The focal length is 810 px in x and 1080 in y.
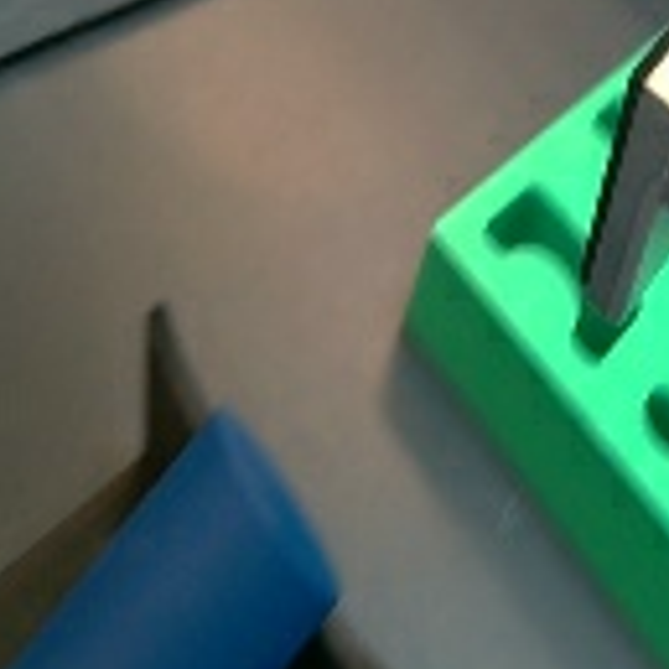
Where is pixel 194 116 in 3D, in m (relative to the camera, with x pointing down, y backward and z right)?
(-0.080, -0.394, -0.068)

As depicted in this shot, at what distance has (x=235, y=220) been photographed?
0.371 meters

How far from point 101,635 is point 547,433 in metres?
0.175

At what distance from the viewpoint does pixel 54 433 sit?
1.023ft

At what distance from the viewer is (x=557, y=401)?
0.306 m

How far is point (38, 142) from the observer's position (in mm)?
369

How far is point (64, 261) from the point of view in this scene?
344mm

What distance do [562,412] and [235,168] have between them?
0.175 metres

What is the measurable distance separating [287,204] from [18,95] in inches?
5.13

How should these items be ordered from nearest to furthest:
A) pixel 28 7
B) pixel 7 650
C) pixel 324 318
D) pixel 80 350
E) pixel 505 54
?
pixel 7 650, pixel 80 350, pixel 324 318, pixel 28 7, pixel 505 54

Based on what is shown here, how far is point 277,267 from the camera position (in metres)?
0.364

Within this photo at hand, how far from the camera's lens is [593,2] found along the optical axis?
19.75 inches

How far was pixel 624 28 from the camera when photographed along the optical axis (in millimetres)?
496

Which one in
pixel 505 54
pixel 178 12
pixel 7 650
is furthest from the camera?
pixel 505 54

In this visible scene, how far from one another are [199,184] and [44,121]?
2.91 inches

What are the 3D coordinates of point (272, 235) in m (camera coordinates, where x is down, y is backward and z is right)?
(-0.034, -0.371, -0.028)

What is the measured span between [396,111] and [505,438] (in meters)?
0.152

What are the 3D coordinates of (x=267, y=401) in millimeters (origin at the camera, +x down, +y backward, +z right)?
(20, -334, -27)

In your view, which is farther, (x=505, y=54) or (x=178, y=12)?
(x=505, y=54)

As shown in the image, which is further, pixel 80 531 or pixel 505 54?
pixel 505 54

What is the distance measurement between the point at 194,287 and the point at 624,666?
0.207m

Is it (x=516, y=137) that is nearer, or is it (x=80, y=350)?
(x=80, y=350)

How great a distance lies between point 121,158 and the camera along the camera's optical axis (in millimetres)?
374
